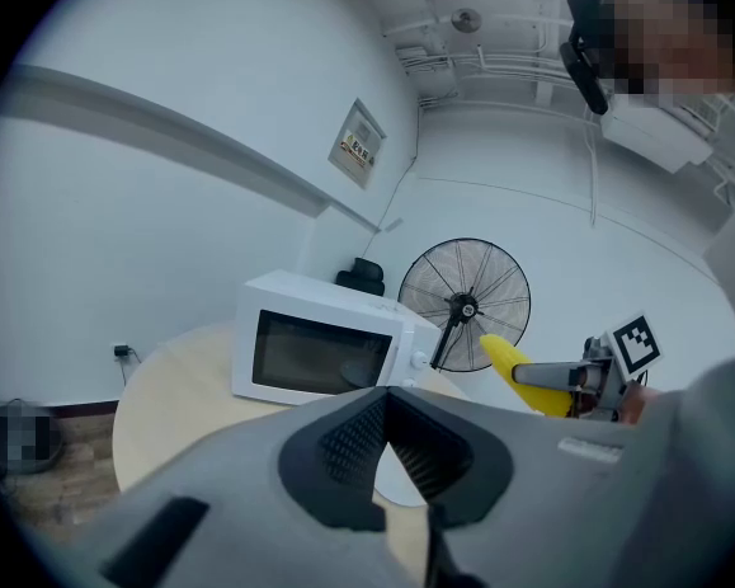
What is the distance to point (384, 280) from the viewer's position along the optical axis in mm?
1844

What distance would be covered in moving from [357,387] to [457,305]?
86.7 cm

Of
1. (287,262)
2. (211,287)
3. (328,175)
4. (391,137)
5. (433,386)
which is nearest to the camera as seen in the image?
(433,386)

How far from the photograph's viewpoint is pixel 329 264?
4.967ft

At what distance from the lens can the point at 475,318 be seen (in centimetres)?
102.5

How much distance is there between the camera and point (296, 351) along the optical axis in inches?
14.35

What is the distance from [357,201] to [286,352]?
4.502ft

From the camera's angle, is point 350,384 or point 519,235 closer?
point 350,384

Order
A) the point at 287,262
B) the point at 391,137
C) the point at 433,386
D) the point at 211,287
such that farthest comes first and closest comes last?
1. the point at 391,137
2. the point at 287,262
3. the point at 211,287
4. the point at 433,386

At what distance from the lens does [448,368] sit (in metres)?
1.092

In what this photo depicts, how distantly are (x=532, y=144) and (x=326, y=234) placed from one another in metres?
2.051

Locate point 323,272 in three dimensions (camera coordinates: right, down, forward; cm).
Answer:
(-34.9, -16.9, 149.2)

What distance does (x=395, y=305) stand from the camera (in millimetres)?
606

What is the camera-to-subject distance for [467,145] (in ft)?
4.774

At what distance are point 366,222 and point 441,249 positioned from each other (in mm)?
849

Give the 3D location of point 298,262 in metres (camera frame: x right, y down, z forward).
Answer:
(-0.507, -0.234, 1.380)

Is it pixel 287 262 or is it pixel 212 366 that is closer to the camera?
pixel 212 366

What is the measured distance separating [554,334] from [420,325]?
148.5 cm

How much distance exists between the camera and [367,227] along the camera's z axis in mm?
1703

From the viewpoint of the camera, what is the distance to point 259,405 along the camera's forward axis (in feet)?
1.173

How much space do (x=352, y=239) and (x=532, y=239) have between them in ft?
4.904

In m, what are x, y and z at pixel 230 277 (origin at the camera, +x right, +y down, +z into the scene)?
(-0.807, -0.097, 1.012)

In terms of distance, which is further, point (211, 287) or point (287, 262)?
point (287, 262)
